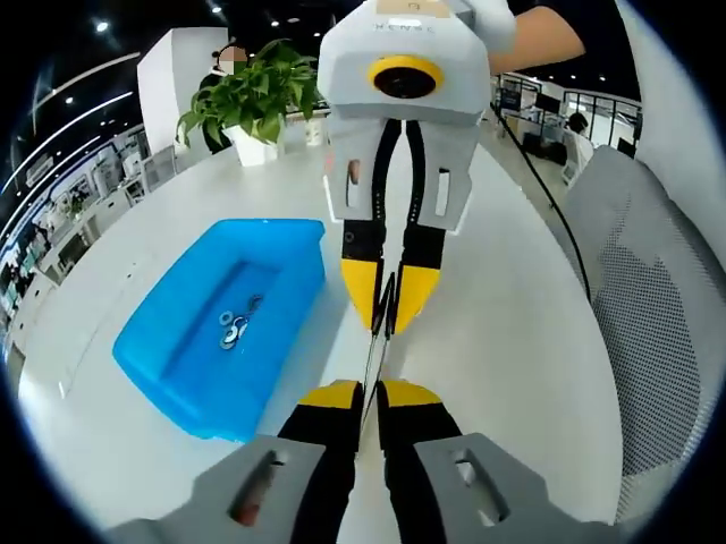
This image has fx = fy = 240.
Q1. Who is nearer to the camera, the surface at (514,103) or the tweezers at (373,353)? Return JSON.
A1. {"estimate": "tweezers at (373,353)"}

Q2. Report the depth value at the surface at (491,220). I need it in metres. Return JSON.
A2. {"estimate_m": 0.271}

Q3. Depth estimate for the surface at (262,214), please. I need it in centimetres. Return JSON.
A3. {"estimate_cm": 31.4}

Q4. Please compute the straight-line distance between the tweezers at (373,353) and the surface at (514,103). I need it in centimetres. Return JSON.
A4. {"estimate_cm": 646.2}

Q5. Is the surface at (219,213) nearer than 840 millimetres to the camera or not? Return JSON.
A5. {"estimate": true}

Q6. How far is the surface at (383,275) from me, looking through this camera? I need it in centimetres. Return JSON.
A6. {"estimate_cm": 20.8}

